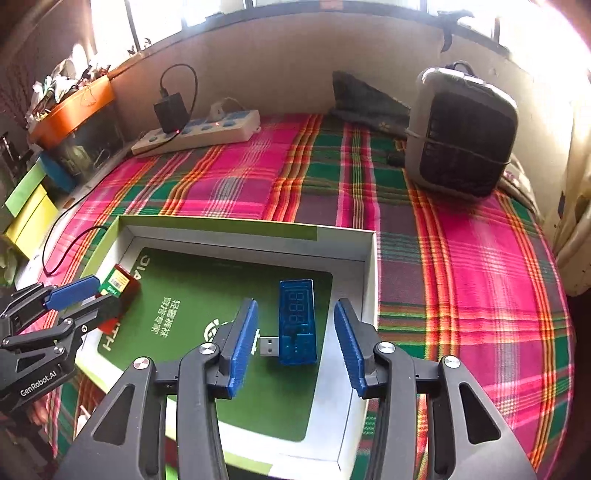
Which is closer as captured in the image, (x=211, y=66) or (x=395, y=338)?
(x=395, y=338)

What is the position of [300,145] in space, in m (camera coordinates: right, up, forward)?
(0.008, 0.136, 0.281)

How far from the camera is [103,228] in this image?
0.218m

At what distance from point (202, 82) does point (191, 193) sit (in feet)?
0.890

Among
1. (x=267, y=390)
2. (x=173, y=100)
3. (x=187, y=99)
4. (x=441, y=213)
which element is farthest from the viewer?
(x=187, y=99)

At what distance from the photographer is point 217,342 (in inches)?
3.25

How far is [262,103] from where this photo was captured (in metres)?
0.348

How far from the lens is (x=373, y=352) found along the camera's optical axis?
0.075m

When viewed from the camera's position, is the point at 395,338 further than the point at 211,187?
No

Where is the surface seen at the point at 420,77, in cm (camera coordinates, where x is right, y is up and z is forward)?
(11.8, 15.9, 14.2)

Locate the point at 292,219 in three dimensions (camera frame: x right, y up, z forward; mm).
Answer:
(-2, 26, 201)

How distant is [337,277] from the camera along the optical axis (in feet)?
0.518

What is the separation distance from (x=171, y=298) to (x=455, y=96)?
29.1cm

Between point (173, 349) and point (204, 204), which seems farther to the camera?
point (204, 204)

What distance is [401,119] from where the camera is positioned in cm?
27.0

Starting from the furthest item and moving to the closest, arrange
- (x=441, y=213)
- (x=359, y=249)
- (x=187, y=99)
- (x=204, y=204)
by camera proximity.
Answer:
1. (x=187, y=99)
2. (x=204, y=204)
3. (x=441, y=213)
4. (x=359, y=249)

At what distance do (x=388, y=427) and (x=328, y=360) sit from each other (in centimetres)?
8.7

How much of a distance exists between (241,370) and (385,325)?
0.101m

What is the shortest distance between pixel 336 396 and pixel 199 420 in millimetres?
95

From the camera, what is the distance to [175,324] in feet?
0.483

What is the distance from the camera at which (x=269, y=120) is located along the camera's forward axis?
13.66 inches

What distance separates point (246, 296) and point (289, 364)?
0.059m

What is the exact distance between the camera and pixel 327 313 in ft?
0.471
